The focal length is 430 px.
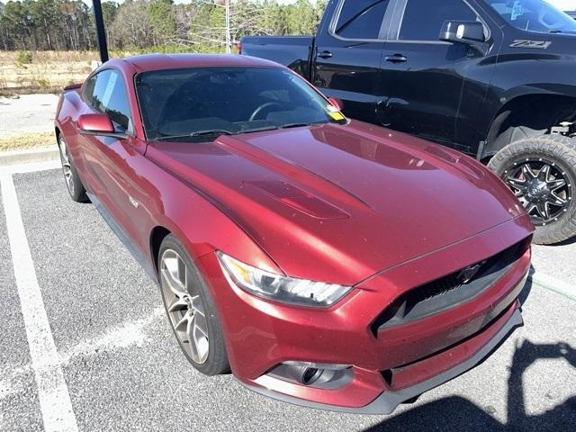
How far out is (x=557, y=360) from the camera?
2396 mm

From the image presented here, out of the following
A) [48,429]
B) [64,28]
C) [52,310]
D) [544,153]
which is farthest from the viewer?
[64,28]

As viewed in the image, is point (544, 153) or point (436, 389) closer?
point (436, 389)

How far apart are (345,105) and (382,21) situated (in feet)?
3.07

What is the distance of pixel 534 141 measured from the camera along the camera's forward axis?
3531 millimetres

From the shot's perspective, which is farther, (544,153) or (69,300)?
(544,153)

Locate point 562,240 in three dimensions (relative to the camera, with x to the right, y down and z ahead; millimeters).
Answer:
(2272, 205, 3553)

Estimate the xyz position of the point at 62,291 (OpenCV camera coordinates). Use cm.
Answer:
(-158, 53, 302)

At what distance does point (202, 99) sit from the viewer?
2.99 meters

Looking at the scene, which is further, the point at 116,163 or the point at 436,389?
the point at 116,163

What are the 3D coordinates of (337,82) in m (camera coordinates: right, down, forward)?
(0.57, -1.52, 4.88)

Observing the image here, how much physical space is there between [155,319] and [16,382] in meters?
0.79

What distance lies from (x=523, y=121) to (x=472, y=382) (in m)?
2.68

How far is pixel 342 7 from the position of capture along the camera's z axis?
4.94 meters

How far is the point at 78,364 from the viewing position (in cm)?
234

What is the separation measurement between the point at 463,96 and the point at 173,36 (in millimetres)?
30636

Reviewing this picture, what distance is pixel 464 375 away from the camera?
7.43ft

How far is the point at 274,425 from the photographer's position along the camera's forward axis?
6.52 ft

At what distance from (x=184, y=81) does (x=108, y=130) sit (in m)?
0.63

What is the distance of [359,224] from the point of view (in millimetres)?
1862

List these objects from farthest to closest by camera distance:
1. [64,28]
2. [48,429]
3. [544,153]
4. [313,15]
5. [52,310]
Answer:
[313,15] → [64,28] → [544,153] → [52,310] → [48,429]

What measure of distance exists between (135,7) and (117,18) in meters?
2.02

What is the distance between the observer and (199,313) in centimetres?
210
